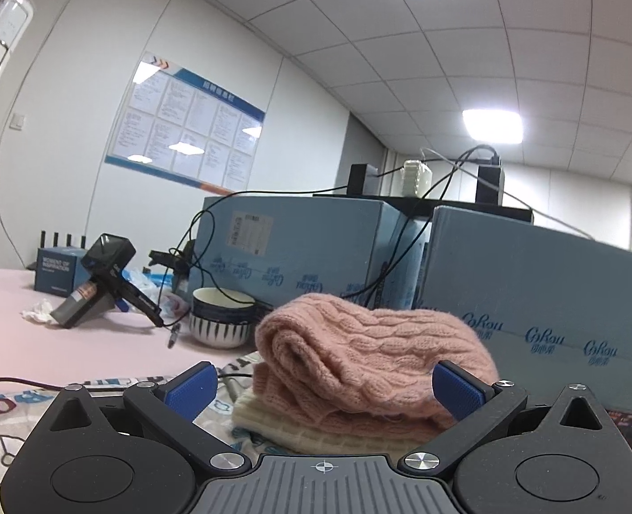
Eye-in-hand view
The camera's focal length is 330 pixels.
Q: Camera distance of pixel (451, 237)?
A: 39 cm.
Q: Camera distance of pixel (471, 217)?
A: 39 cm.
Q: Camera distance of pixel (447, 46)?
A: 203 cm.
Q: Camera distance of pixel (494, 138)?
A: 320 cm.
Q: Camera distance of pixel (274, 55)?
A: 259 cm.
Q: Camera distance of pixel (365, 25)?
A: 206 cm.
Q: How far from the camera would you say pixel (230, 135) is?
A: 239 cm.
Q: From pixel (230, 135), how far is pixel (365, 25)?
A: 134 cm.
